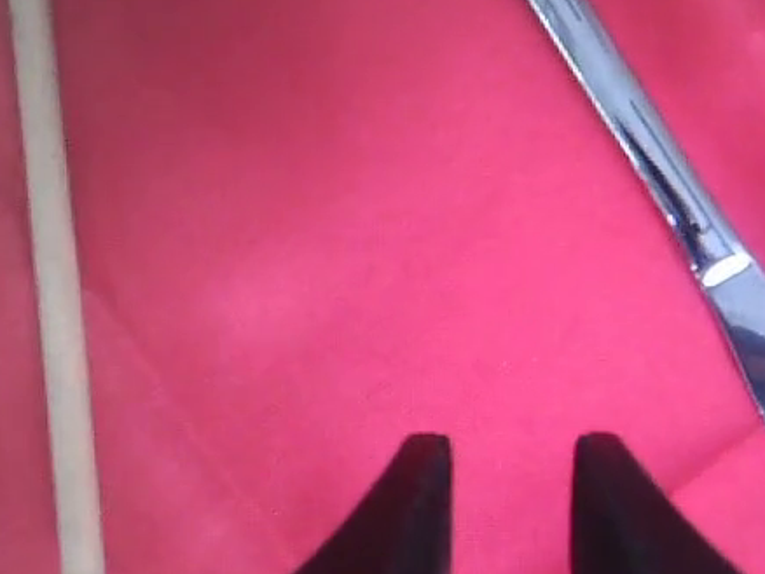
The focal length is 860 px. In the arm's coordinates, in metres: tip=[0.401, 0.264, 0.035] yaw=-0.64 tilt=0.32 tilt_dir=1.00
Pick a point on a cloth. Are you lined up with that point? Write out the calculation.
Cloth: at (365, 225)
Where the gripper would land: (517, 419)
Offset right in the image ≈ -0.030 m
Offset up in the image ≈ 0.037 m
Image right, in the arm's axes = (cos(yaw), sin(yaw)) = (cos(-0.64), sin(-0.64)) = (0.802, -0.597)
Image up, in the arm's axes = (-sin(yaw), cos(yaw)) = (0.597, 0.802)
Move = offset right × image right + offset up × image up = -0.030 × (0.802, -0.597) + 0.037 × (0.597, 0.802) = (-0.002, 0.048) m
Target = tip + move = (0.401, 0.264) + (-0.002, 0.048) = (0.399, 0.312) m
Length of the move = √((-0.002)² + 0.048²) = 0.048 m
Lined up (within 0.02 m)? 0.048 ≥ 0.02, so no
